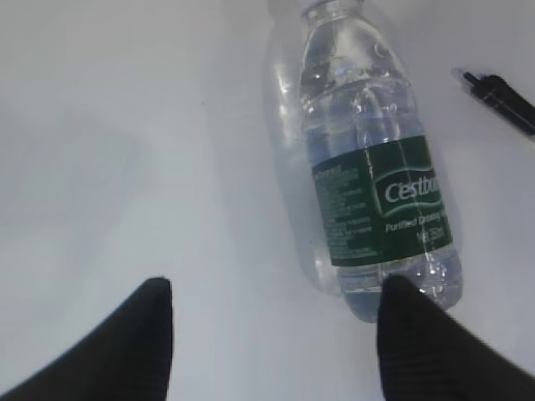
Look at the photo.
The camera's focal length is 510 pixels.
**Question:** In gripper-forward terms, how far away is the black pen at x=489, y=89 from the tips?
1: 0.19 m
2: 0.29 m
3: 0.08 m
4: 0.12 m
**Answer:** 1

**Question:** Operator check: the bottle at x=386, y=226 left or right of TCP?
1: left
2: right
**Answer:** 2

**Question:** Please estimate how far the bottle at x=386, y=226 lies ahead of the gripper tips along its pointing axis.
1: 0.39 m
2: 0.11 m
3: 0.06 m
4: 0.21 m
**Answer:** 2

**Question:** For the tool to point directly at the black pen at x=489, y=89, does it move up or down in the camera picture?
1: down
2: up
**Answer:** 2

**Question:** Quick one: lateral offset from the jaws to the black pen at x=489, y=89?
1: 0.12 m to the left
2: 0.12 m to the right
**Answer:** 2

